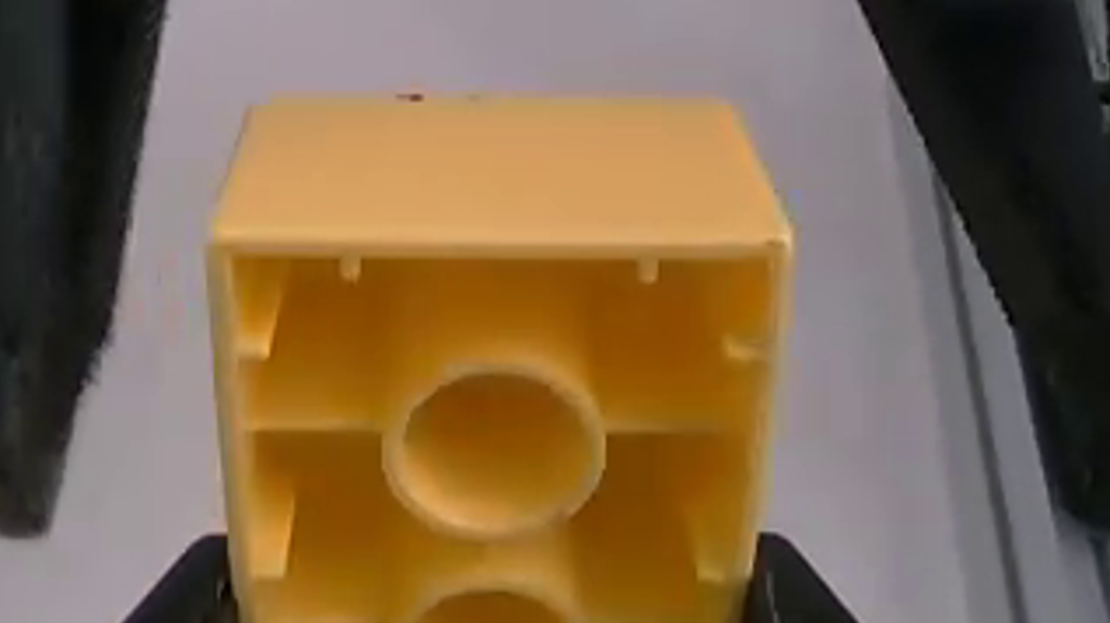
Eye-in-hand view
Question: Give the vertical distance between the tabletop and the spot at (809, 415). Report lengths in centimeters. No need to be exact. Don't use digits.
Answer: zero centimetres

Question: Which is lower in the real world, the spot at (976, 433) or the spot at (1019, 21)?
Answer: the spot at (976, 433)

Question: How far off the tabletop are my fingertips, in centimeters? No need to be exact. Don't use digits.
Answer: twenty-three centimetres

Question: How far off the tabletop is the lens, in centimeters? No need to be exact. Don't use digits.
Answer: thirty-one centimetres

